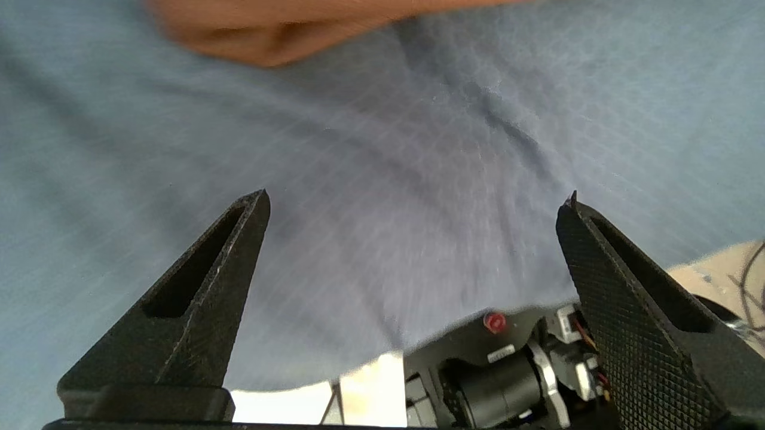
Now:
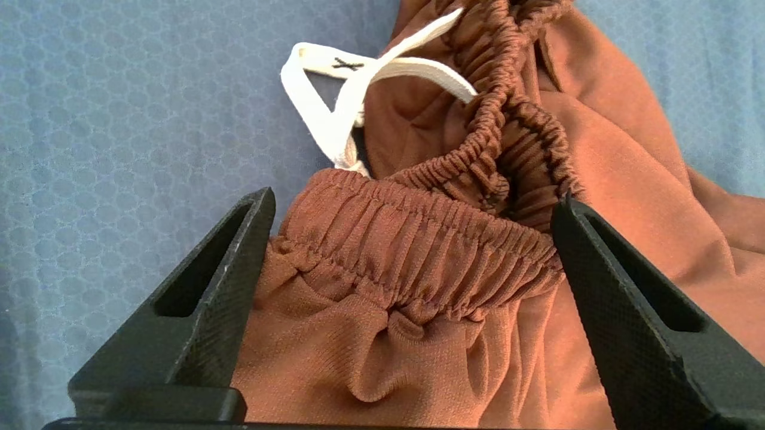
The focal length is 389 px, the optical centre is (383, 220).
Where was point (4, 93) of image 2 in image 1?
out of view
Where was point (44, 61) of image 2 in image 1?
out of view
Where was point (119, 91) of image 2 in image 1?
out of view
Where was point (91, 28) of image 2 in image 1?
out of view
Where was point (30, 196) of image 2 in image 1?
out of view
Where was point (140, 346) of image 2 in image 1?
on the gripper
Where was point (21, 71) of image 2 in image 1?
out of view
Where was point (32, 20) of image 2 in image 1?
out of view
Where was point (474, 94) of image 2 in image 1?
out of view
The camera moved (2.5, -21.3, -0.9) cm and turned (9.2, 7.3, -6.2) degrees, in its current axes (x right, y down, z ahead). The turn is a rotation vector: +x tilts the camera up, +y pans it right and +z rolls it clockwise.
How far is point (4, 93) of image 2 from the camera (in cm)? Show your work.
Match in image 1: out of view, so can't triangulate
Depth ≈ 14.4 cm
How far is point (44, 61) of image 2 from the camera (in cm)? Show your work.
Match in image 1: out of view, so can't triangulate
Depth ≈ 14.9 cm
